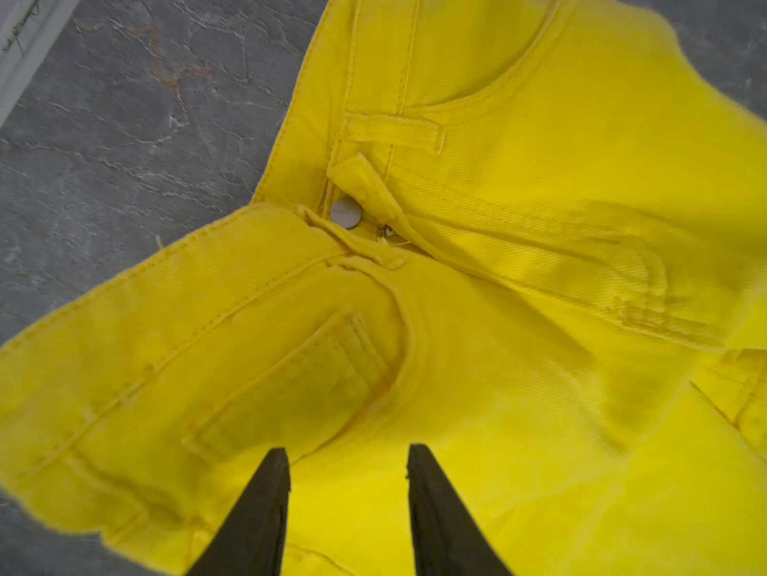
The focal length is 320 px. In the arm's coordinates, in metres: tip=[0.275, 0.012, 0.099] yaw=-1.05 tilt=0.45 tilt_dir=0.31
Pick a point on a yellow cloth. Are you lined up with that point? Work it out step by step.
Yellow cloth: at (562, 270)
Where the gripper would land: (323, 374)
Gap right in the picture ≈ 0.102 m
Gap up in the picture ≈ 0.055 m
Picture right, in the arm's axes = (cos(yaw), sin(yaw)) = (cos(-1.05), sin(-1.05)) = (0.498, -0.867)
Picture up, in the arm's axes = (-sin(yaw), cos(yaw)) = (0.867, 0.498)
Move = gap right * picture right + gap up * picture up = 0.102 * (0.498, -0.867) + 0.055 * (0.867, 0.498) = (0.098, -0.061) m
New position = tip + move = (0.275, 0.012) + (0.098, -0.061) = (0.373, -0.049) m
Length of the move = sqrt(0.098^2 + (-0.061)^2) = 0.115 m
Lined up (within 0.02 m)? 0.115 >= 0.02, so no
